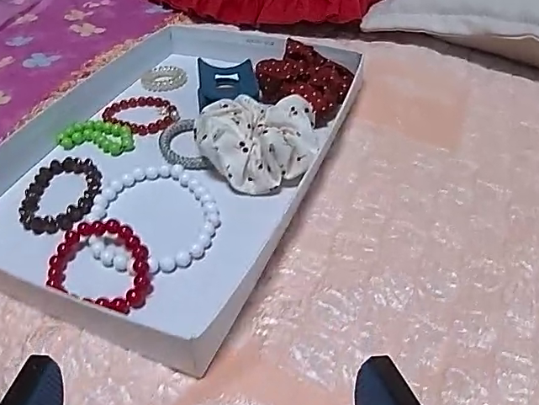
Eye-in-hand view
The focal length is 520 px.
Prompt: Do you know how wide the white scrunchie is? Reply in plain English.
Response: To fit around the white scrunchie, the fingers should spread 7.8 centimeters.

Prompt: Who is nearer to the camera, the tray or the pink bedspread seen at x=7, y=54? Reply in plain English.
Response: Between the tray and the pink bedspread seen at x=7, y=54, the one more in the foreground is the tray.

